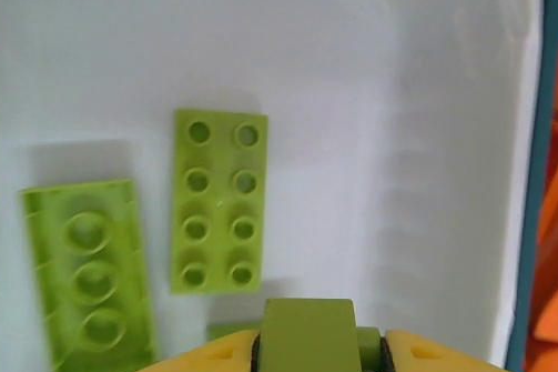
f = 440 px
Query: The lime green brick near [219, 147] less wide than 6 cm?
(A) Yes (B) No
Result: (A)
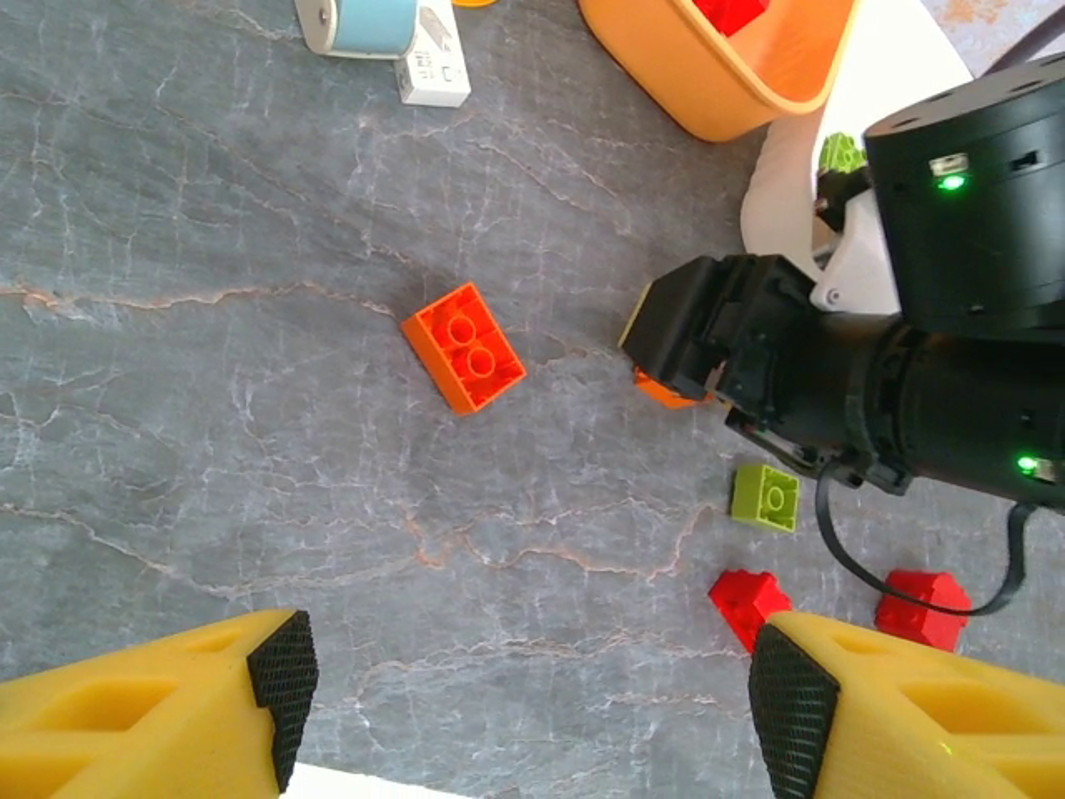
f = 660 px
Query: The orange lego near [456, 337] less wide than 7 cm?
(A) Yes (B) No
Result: (A)
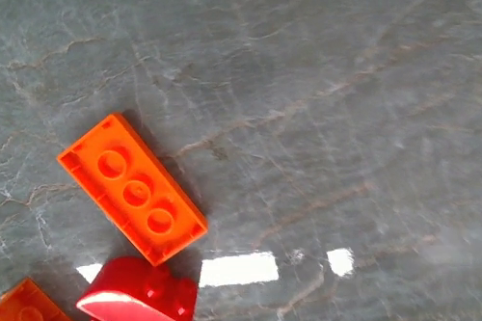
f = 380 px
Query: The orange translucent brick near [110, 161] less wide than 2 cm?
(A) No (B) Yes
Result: (A)
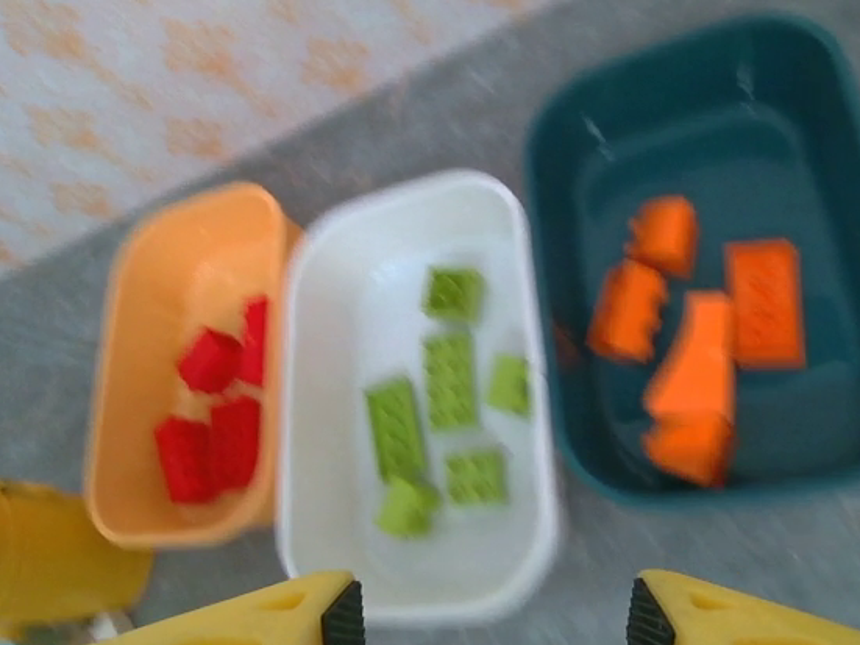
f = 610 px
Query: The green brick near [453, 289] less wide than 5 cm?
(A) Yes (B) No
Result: (A)
